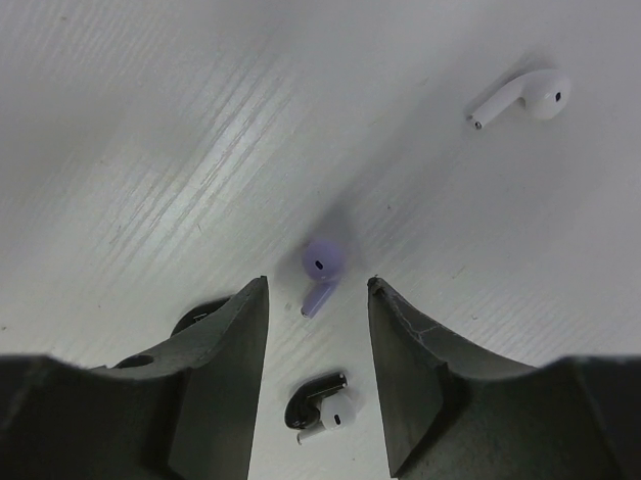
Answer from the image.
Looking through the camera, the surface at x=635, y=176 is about 14 cm away.
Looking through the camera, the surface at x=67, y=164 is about 15 cm away.
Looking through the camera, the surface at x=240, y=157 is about 15 cm away.
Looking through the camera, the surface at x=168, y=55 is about 14 cm away.
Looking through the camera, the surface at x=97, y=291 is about 17 cm away.
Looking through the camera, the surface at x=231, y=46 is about 14 cm away.
